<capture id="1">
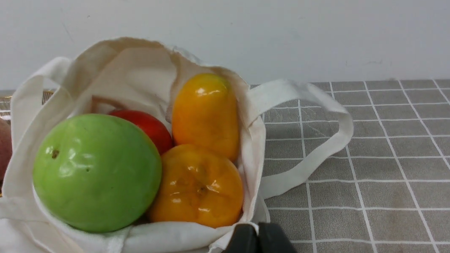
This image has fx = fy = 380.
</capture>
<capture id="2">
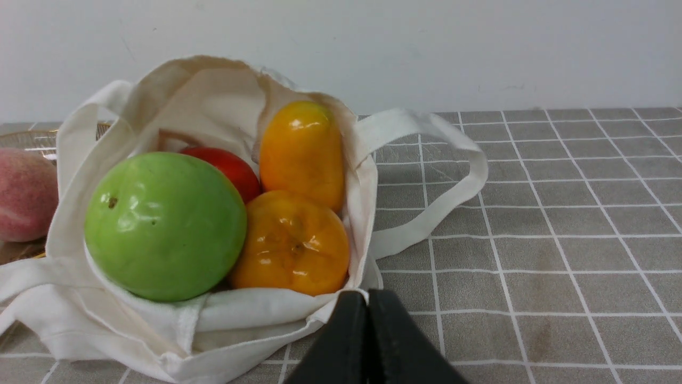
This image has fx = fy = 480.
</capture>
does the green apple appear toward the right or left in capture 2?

left

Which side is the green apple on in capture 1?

left

